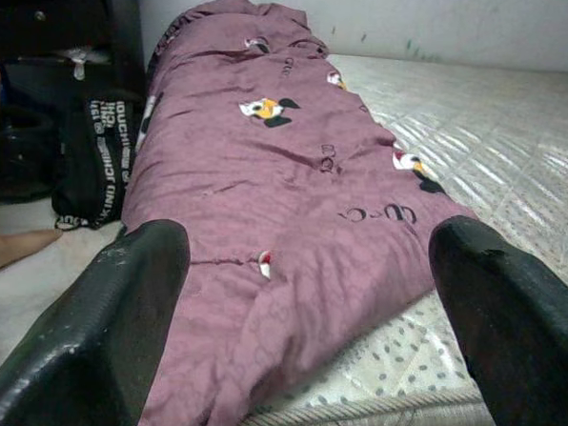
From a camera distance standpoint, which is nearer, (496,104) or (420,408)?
(420,408)

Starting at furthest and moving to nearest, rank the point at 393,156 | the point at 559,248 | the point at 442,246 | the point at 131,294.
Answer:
1. the point at 393,156
2. the point at 559,248
3. the point at 442,246
4. the point at 131,294

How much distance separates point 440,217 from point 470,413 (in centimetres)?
21.6

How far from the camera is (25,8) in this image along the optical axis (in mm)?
921

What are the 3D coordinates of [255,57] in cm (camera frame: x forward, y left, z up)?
(107.8, 7.8, 43.1)

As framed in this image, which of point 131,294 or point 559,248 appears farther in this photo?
point 559,248

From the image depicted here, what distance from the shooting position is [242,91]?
34.42 inches

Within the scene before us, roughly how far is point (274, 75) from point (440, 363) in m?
0.813

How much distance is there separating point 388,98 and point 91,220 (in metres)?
0.870

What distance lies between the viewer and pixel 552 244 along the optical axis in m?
0.524

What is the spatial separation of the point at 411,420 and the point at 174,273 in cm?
28.3

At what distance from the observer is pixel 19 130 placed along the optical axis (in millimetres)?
1036

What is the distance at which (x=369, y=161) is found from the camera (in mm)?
625

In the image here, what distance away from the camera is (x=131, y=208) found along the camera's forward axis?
53.6cm

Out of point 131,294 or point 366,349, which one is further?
point 366,349

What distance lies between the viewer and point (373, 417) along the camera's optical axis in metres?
0.296

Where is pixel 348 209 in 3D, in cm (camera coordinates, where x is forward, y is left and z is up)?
(44.9, -7.4, 0.4)

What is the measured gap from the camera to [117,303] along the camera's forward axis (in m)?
0.064

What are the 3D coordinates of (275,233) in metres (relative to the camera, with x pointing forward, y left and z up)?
(0.449, 0.009, -0.023)

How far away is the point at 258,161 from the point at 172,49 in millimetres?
679

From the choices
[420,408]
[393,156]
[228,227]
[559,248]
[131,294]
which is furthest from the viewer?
[393,156]

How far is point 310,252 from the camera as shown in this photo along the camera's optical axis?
332mm

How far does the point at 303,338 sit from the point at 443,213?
0.272 m
